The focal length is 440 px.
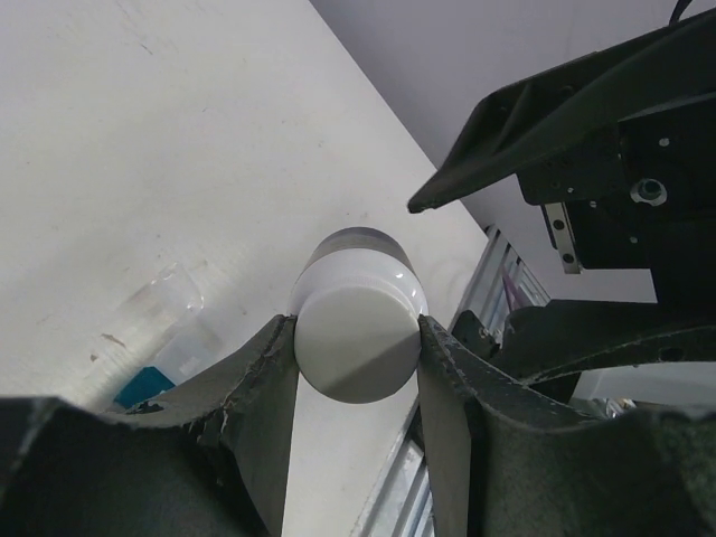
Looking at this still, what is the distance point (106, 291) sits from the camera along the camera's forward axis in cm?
29.3

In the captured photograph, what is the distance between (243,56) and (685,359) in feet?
1.533

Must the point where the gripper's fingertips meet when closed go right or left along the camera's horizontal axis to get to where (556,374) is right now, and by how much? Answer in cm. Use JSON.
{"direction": "right", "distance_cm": 8.7}

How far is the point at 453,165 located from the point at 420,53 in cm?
51.3

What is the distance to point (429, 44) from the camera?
0.597m

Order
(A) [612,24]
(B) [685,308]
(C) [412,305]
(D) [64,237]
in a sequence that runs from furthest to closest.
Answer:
(A) [612,24] → (D) [64,237] → (B) [685,308] → (C) [412,305]

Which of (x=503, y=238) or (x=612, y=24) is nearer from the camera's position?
(x=612, y=24)

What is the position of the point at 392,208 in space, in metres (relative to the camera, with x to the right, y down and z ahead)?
(0.041, -0.078, 0.537)

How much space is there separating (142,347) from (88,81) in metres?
0.216

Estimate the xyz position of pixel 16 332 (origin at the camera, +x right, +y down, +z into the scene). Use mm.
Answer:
(-200, 35, 253)

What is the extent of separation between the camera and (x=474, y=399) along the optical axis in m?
0.079

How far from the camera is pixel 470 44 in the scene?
1.892 ft

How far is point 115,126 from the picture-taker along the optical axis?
340 mm

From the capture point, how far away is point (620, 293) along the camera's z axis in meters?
0.689

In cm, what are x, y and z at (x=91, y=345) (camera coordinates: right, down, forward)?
(-17.0, 4.6, 27.6)

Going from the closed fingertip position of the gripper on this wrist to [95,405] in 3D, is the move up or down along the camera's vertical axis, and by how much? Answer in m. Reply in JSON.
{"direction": "down", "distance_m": 0.061}

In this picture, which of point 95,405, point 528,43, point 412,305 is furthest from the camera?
point 528,43

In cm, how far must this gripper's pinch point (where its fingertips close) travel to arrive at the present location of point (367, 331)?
1.9

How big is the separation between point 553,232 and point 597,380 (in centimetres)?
21.4

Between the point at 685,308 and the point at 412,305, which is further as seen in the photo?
the point at 685,308

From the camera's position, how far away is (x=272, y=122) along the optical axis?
1.498 feet

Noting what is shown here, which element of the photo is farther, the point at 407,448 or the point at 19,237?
the point at 407,448

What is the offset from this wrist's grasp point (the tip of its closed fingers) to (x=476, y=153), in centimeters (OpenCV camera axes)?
(4.8, -6.7, 3.1)

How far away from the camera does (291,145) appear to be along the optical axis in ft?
1.518

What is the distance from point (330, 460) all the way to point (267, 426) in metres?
0.286

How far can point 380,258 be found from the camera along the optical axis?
14.6cm

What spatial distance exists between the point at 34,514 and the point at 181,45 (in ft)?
1.542
